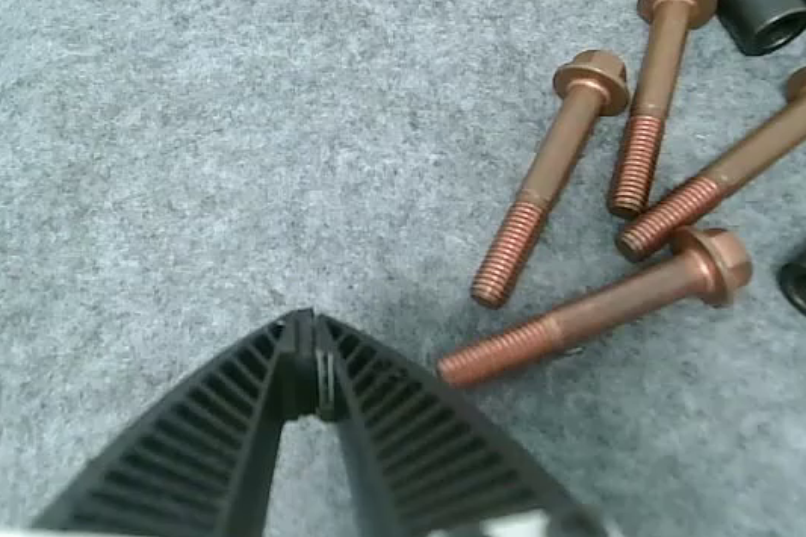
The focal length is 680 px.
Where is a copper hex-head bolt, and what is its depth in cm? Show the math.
Location: (592, 83)
Opposite edges: (472, 282), (613, 53)
Apparent size = √((613 - 472)² + (282 - 53)²) = 269 px
Physical size ≈ 7.2 cm
Distance from the camera = focal length × physical size / apparent size = 680 × 7.2 / 269 = 18.2 cm
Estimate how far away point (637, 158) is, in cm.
17.7
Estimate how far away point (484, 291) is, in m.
0.166
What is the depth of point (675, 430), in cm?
15.5
